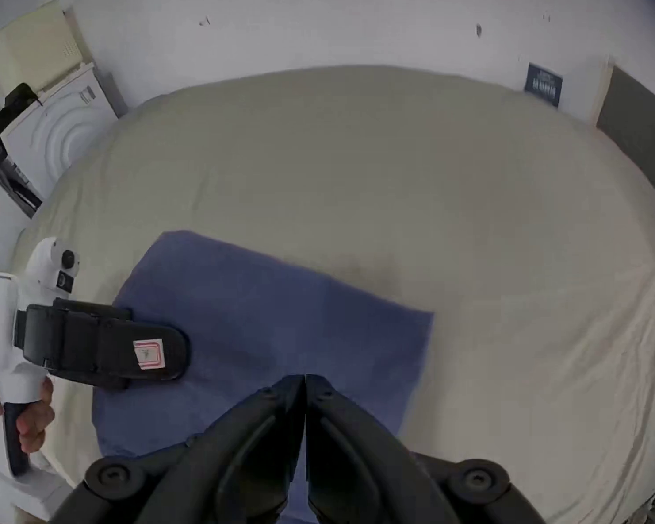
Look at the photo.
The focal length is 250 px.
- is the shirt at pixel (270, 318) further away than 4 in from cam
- yes
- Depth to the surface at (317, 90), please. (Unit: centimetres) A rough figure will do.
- I'd say 52 cm.
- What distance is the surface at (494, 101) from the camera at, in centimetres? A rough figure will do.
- The depth is 48 cm.
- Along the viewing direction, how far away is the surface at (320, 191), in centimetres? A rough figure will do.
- 30 cm.
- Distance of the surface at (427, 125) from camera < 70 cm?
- yes
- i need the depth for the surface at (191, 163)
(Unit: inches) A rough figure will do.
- Roughly 15 in.
